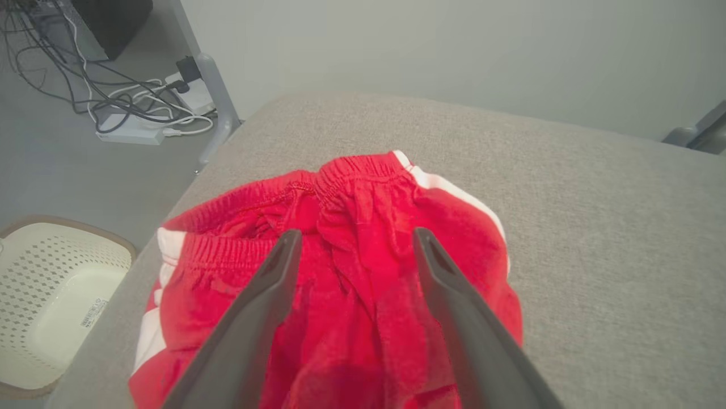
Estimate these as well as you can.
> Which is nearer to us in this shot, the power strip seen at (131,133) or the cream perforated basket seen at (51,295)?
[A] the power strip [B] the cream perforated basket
[B]
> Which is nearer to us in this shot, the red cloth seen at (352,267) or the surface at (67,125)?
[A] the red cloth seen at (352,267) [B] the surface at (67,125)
[A]
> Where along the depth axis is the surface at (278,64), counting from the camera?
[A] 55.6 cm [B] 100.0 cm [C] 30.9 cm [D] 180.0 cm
[A]
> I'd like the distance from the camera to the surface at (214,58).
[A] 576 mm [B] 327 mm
[A]
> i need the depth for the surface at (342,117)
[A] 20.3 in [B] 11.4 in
[B]
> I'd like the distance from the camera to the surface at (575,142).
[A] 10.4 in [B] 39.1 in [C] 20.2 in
[A]
